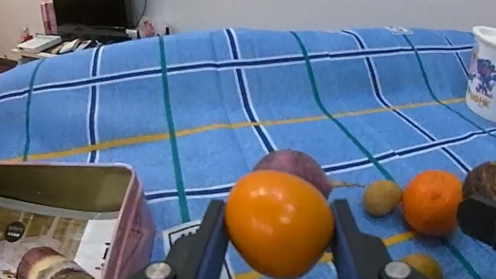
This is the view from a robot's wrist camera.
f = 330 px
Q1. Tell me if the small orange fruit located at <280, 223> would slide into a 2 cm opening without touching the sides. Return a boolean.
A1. false

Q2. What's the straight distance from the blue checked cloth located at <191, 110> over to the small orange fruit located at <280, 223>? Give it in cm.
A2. 23.9

